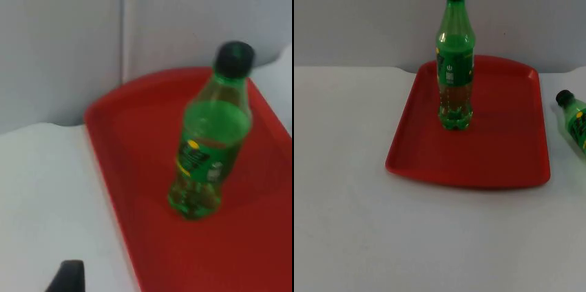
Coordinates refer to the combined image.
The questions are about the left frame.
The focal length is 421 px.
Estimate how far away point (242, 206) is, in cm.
52.6
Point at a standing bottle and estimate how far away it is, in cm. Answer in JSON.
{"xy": [207, 158], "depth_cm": 40.1}
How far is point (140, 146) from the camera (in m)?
0.585
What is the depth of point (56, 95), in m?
0.588
